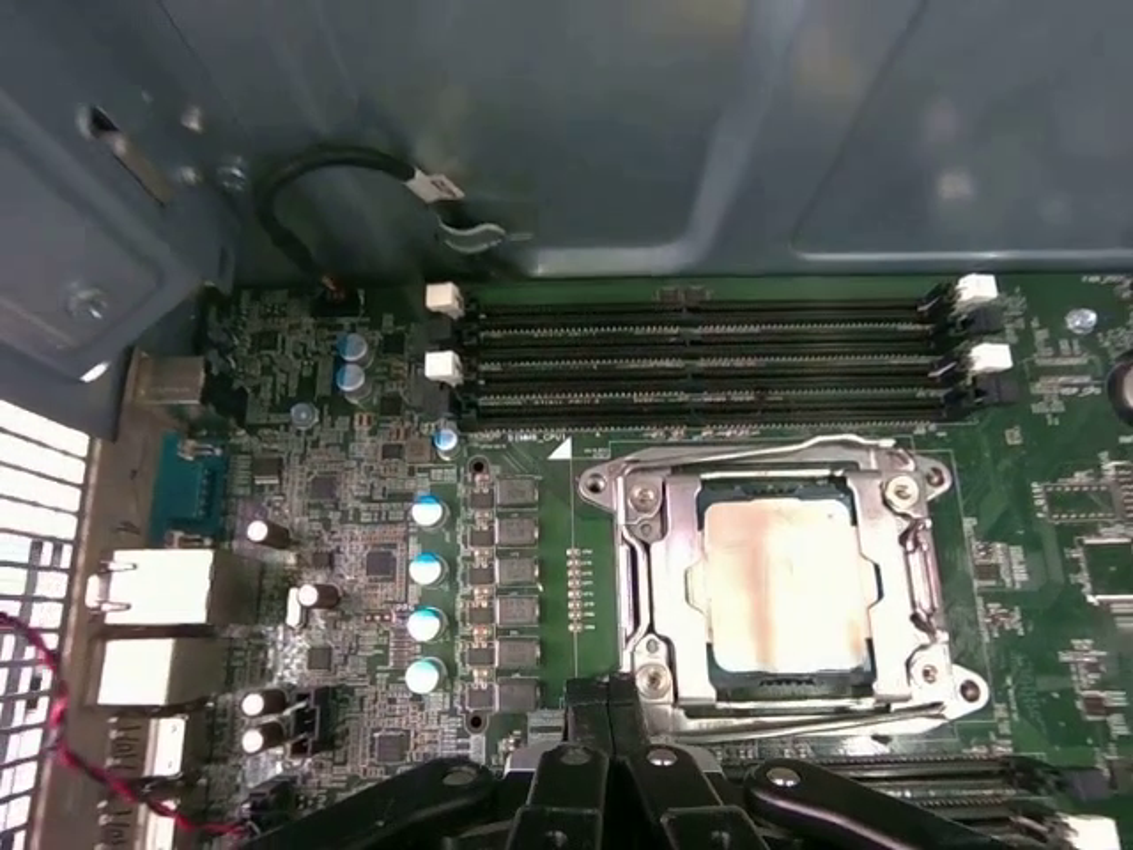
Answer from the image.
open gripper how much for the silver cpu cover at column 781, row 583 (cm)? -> The silver cpu cover at column 781, row 583 is approximately 8.2 centimeters in width.
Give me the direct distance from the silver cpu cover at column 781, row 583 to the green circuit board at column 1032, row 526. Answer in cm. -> From the silver cpu cover at column 781, row 583 to the green circuit board at column 1032, row 526 it is 7.5 centimeters.
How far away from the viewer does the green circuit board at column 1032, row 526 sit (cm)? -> Measured from the camera, the green circuit board at column 1032, row 526 is 19.0 centimeters away.
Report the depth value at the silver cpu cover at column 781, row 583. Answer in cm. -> The silver cpu cover at column 781, row 583 is at a depth of 17.8 centimeters.
